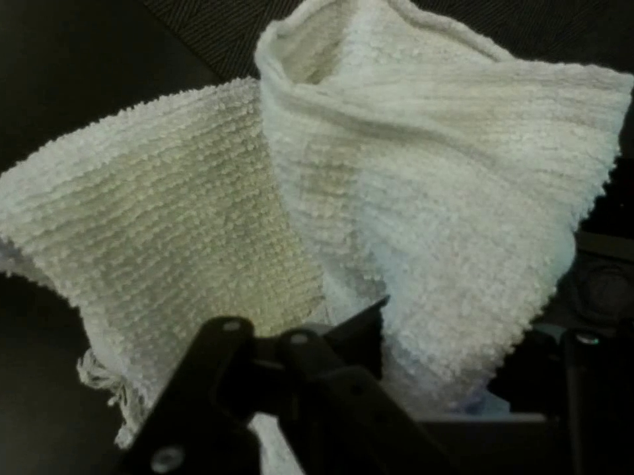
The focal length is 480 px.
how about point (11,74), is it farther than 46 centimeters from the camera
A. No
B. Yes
A. No
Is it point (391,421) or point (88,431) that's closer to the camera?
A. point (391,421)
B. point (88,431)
A. point (391,421)
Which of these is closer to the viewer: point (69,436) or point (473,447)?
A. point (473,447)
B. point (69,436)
A. point (473,447)
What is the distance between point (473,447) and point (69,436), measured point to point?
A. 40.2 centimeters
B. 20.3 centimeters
B. 20.3 centimeters
